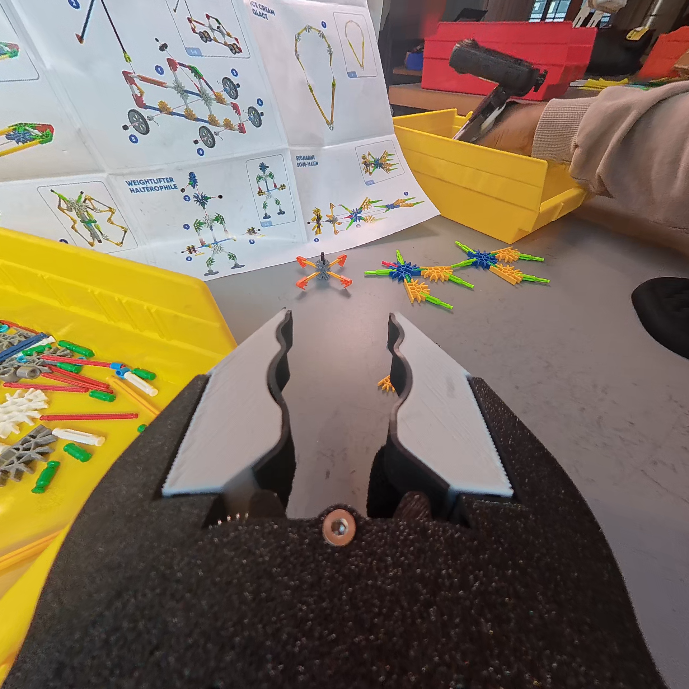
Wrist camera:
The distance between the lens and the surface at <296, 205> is 0.37 m.
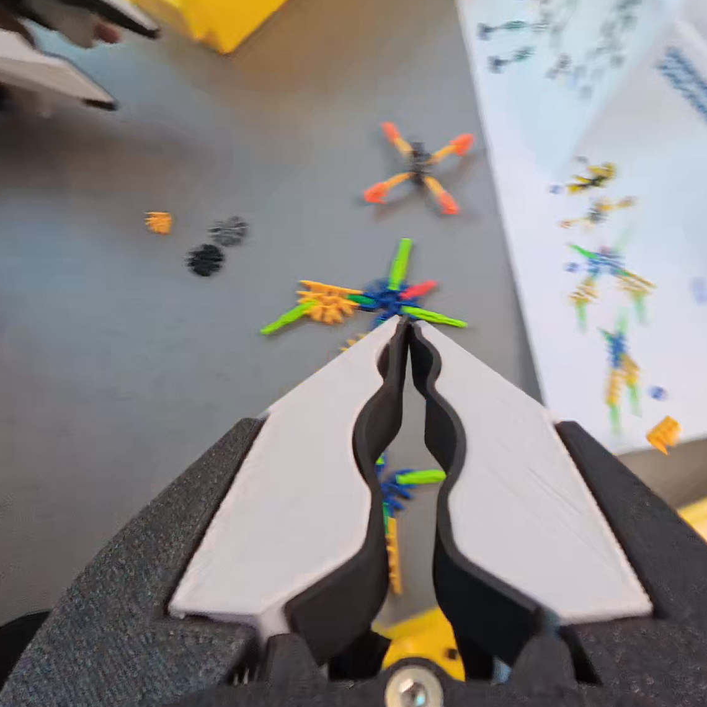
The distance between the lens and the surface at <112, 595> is 0.07 m.
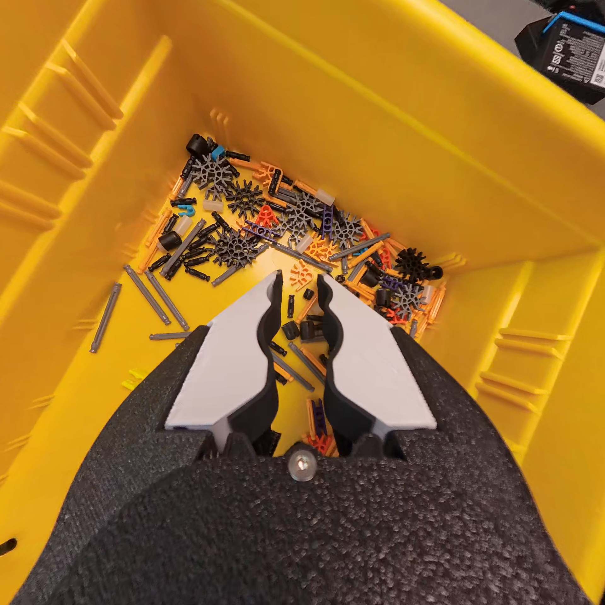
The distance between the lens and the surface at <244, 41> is 0.09 m.
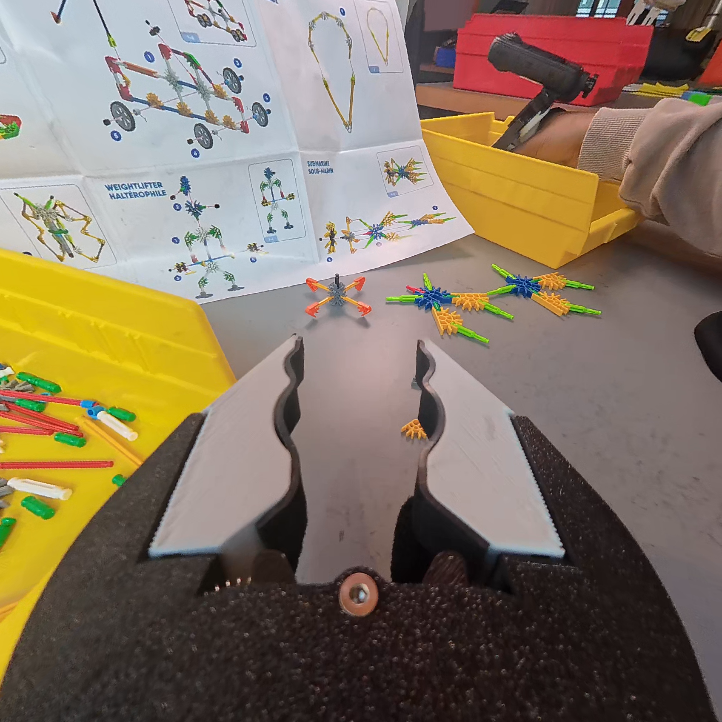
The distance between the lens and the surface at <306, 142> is 0.37 m.
